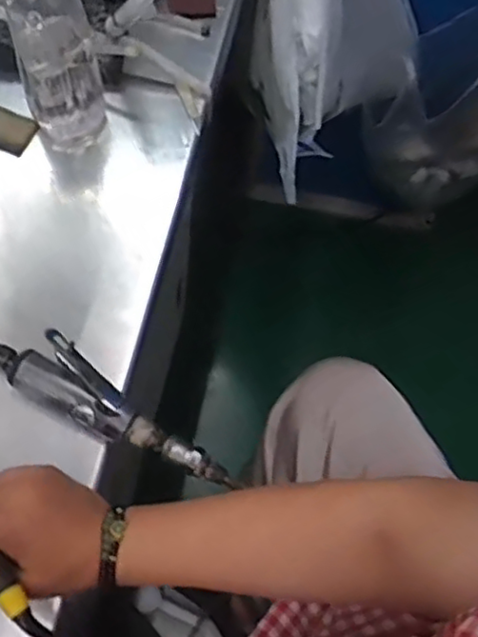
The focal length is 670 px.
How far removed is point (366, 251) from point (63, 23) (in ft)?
3.69

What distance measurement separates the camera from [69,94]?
58.5 cm

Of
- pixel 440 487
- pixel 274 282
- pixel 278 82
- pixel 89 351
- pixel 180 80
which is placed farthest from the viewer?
pixel 274 282

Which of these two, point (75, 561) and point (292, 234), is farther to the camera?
point (292, 234)

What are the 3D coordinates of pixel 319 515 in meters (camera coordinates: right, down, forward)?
(0.050, 0.122, 0.418)

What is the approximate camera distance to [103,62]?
64.6 centimetres

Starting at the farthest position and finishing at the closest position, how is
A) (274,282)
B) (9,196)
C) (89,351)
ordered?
(274,282), (9,196), (89,351)

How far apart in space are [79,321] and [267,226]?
2.977ft

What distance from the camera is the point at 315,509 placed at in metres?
0.42

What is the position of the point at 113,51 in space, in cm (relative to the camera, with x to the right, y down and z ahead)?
(-11.6, -24.8, 61.7)

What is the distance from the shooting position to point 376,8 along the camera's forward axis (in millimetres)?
964

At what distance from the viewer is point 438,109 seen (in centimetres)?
114.0

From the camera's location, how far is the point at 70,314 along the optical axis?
572 millimetres

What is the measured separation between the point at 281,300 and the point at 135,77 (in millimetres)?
834

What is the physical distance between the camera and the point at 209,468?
0.51m

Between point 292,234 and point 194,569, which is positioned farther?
point 292,234

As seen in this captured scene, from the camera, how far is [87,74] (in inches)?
22.88

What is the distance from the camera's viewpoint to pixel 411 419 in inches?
25.53

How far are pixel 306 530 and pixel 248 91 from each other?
76.7 cm

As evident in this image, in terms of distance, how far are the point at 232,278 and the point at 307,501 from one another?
38.71 inches

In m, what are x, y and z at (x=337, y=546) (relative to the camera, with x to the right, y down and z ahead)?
(0.060, 0.138, 0.411)

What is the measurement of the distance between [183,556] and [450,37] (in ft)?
3.12

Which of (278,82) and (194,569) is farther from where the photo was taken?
(278,82)
